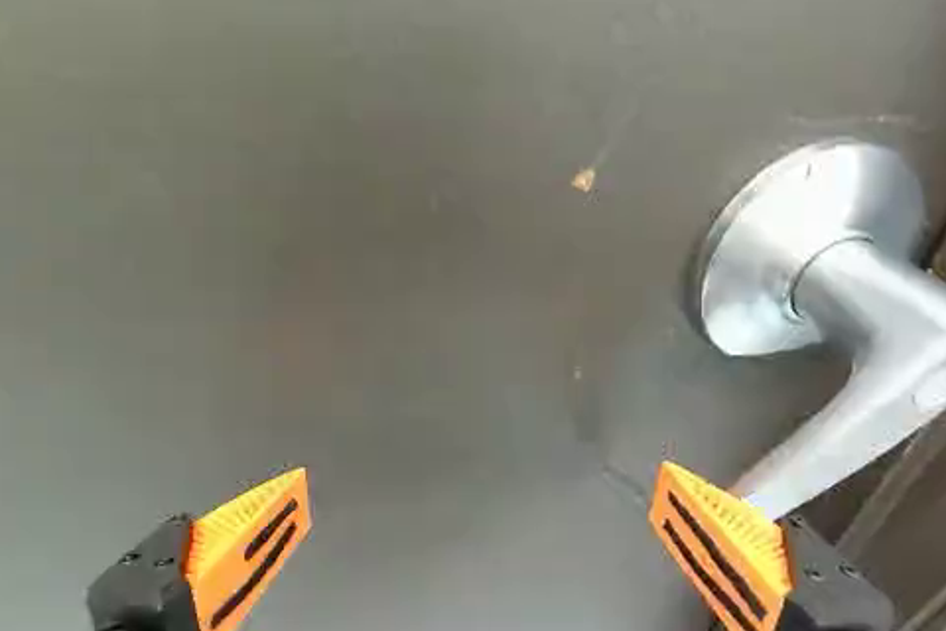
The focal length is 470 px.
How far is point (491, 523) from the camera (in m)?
0.23
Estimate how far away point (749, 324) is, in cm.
18.5
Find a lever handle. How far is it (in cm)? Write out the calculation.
Location: (891, 324)
Endpoints: (734, 196), (898, 445)
Size in pixels = √((898 − 734)² + (445 − 196)²) = 298 px
Real size ≈ 9.3 cm
Distance from the camera = focal length × real size ÷ size in pixels = 470 × 9.3 ÷ 298 = 14.7 cm
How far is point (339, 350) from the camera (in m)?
0.17
